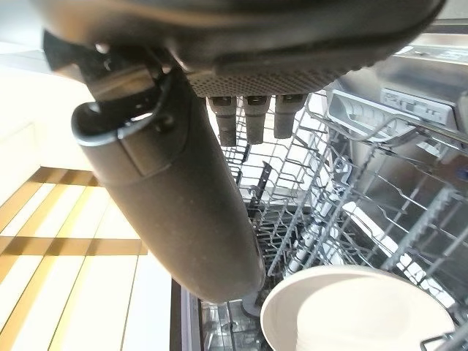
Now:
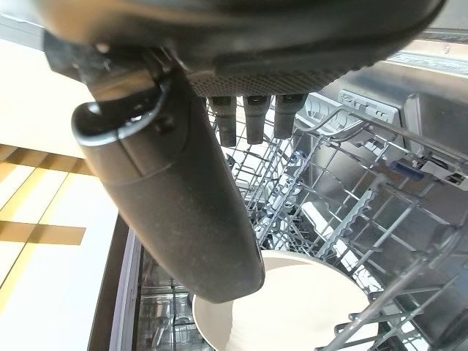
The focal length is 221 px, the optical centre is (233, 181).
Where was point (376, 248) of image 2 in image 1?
[447, 257]
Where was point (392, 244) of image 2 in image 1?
[459, 249]
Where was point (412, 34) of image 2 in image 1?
on the gripper
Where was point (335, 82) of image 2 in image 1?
[375, 83]
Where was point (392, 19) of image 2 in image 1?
on the gripper
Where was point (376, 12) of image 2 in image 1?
on the gripper
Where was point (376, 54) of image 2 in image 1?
on the gripper
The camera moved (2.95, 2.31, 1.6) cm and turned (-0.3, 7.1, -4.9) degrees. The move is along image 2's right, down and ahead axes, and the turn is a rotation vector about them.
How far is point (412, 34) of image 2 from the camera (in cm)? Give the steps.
Same point in image 1: it moves with the camera, so can't triangulate
Depth by eye: about 5.5 cm
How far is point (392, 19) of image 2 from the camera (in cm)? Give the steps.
Same point in image 1: it moves with the camera, so can't triangulate
Depth by eye: about 4.9 cm
